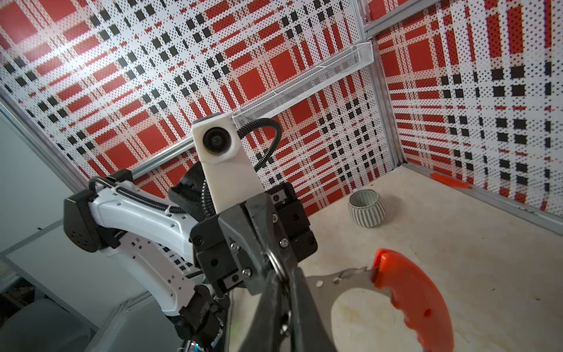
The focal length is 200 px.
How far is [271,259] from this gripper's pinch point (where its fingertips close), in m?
0.02

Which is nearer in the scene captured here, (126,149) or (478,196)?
(478,196)

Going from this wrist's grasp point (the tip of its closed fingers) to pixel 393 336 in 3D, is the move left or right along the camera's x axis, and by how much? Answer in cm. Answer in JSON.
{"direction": "right", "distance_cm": 19.6}

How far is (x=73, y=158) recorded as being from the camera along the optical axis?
62.0 cm

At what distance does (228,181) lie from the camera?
0.17 meters

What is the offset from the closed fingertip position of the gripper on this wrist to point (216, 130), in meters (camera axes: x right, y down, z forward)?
(-0.054, -0.082, 0.065)

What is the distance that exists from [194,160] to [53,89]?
1.350 ft

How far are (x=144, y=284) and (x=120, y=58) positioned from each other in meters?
0.58

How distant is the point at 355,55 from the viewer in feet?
2.07

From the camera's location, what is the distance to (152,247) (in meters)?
0.40

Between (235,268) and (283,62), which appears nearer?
(235,268)

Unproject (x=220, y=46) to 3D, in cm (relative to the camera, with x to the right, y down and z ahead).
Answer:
(-19.5, -35.7, 59.8)

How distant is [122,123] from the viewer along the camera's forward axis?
615 mm

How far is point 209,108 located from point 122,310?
851 millimetres

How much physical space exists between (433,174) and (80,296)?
139.0 centimetres

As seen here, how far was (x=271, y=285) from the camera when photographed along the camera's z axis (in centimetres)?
7.9

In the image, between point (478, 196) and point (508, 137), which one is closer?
point (508, 137)

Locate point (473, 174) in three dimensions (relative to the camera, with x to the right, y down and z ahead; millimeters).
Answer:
(532, 8, 556)

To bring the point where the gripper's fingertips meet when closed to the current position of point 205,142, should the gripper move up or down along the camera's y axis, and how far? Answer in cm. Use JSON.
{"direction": "up", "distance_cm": 7.3}

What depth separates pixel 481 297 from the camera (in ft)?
1.12

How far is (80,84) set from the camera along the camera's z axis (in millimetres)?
568

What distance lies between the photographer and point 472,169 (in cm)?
55.1

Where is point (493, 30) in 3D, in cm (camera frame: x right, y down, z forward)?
(38.8, -24.7, 36.6)

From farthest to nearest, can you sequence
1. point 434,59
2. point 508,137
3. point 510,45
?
1. point 434,59
2. point 508,137
3. point 510,45

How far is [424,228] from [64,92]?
1049mm

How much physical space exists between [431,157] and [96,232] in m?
0.89

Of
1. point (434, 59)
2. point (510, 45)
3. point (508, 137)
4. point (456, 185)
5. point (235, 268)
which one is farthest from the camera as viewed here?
point (456, 185)
